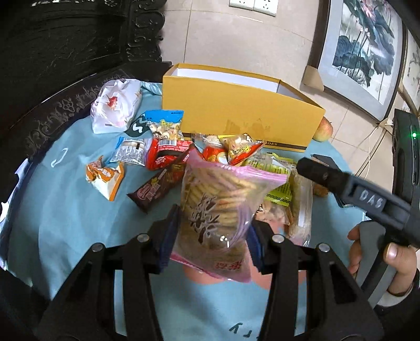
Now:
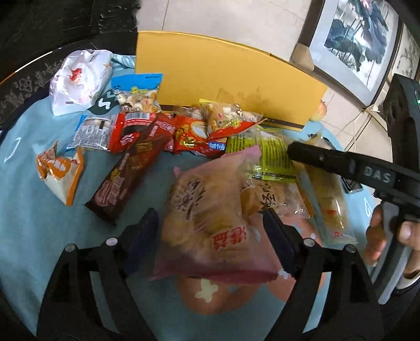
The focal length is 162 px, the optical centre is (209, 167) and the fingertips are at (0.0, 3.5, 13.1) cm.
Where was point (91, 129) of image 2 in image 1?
[129, 149]
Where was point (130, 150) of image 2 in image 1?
[167, 168]
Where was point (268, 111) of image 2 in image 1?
[271, 136]
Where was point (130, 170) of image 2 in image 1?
[165, 181]
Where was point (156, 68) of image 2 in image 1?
[178, 105]
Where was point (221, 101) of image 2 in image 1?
[230, 131]
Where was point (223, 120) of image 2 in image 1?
[237, 149]
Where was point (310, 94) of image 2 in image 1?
[309, 118]
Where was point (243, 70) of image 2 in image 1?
[246, 105]
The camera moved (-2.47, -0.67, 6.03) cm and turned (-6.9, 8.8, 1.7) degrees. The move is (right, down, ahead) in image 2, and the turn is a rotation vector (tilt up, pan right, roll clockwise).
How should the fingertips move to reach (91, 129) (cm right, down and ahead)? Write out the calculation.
In image 1: (129, 149)
Lens distortion: too large to triangulate
Depth ≈ 14.7 cm
Right of the camera ≈ -13.8 cm
Down from the camera ≈ -4.4 cm
From the fingertips = (right, down, depth) - fingertips = (-13.8, -4.4, 14.7) - (0.0, 3.5, 13.1) = (-13.8, -7.9, 1.6) cm
Between the fingers? no
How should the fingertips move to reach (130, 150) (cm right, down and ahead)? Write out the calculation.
In image 1: (167, 168)
Lens distortion: small
Without the rotation = (167, 168) rotated by (6.9, -8.8, -1.7) degrees = (138, 150)
Disparity in x = 138 - 130 = 8 px, too small to triangulate
Depth ≈ 13.3 cm
Right of the camera ≈ -7.1 cm
Down from the camera ≈ -1.5 cm
From the fingertips = (right, down, depth) - fingertips = (-7.1, -1.5, 13.3) - (0.0, 3.5, 13.1) = (-7.1, -5.0, 0.2) cm
Between the fingers? no
